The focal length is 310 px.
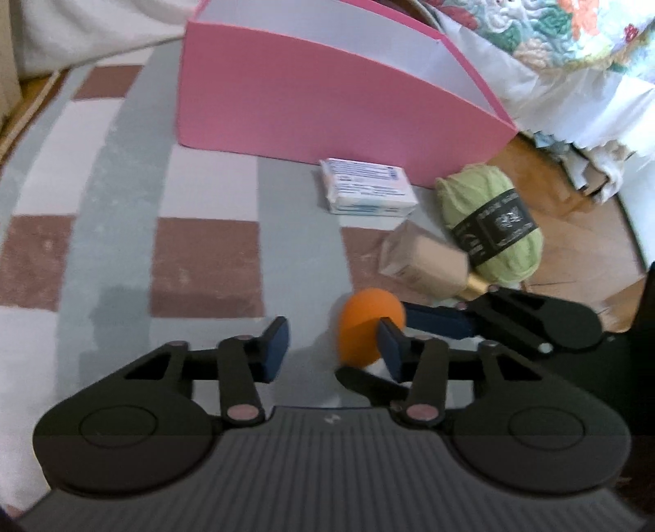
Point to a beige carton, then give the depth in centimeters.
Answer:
(425, 262), 21.0 centimeters

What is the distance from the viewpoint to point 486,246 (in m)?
0.239

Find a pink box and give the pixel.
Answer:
[328, 98]

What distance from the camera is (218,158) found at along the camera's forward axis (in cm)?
21.9

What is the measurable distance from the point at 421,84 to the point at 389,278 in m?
0.145

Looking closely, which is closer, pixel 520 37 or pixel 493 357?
pixel 493 357

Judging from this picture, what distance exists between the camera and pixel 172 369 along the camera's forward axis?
73 mm

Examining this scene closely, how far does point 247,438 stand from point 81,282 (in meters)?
0.161

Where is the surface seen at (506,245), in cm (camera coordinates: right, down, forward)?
(14.7, -0.6, 22.6)

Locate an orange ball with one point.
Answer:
(369,326)

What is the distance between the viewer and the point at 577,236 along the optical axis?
0.487 metres

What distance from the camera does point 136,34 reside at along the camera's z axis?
9.00 inches

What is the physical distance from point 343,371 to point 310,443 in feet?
0.408

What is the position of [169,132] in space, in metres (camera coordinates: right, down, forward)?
(-0.132, -0.099, 0.213)

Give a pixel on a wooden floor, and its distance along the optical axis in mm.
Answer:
[573,229], 492 mm

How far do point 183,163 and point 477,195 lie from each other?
0.240 m

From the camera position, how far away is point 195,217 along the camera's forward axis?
0.190 metres

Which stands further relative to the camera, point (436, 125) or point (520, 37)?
point (520, 37)

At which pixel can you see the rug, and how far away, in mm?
[205, 267], 178 mm

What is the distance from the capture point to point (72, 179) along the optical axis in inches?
6.34

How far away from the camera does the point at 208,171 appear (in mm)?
211

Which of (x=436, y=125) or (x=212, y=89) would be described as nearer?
(x=212, y=89)

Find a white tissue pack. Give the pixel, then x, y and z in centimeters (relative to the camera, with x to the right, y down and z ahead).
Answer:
(366, 186), at (2.8, -5.2, 23.5)
